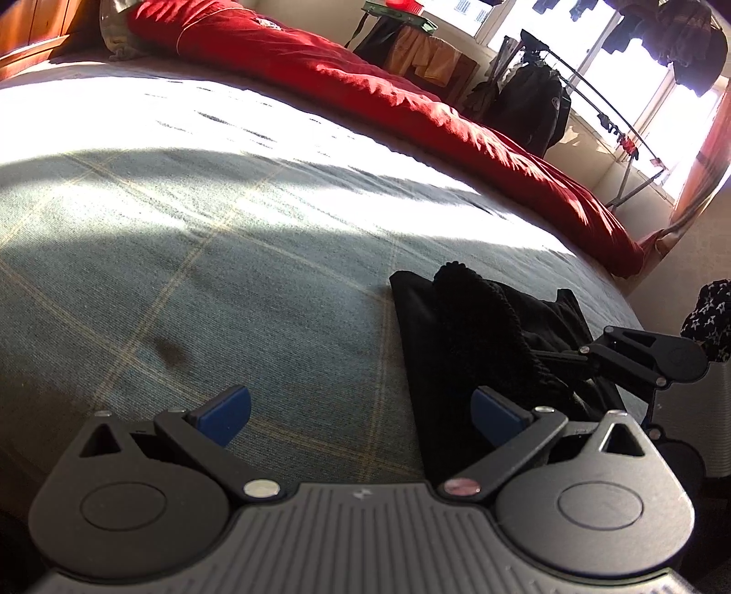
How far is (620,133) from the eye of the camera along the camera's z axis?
1812 mm

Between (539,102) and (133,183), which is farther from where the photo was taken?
(539,102)

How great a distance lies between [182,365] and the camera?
7.07 inches

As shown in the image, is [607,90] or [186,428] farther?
[607,90]

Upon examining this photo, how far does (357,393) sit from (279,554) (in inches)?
6.95

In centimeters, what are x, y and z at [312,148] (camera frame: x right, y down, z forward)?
(-7.4, -24.6, 47.7)

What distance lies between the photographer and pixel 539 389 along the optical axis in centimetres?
20.9

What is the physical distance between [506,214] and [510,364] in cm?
58.1

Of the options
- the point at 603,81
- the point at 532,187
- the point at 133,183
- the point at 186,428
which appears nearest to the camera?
the point at 186,428

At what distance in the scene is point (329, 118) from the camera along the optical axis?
2.080 ft

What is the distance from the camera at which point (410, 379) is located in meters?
0.23

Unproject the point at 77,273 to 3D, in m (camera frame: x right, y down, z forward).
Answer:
(-0.196, -0.025, 0.175)

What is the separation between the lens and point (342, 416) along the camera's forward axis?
8.02 inches

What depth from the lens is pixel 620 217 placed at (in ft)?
6.62

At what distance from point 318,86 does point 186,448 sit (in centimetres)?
79.0

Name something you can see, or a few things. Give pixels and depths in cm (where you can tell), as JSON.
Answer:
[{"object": "black trousers", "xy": [462, 347]}, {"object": "red quilt", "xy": [411, 105], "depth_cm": 69.7}, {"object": "grey-green checked bedspread", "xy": [206, 256], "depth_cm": 23.7}]

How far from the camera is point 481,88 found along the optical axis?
1.70 meters

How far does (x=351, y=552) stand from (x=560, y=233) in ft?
3.37
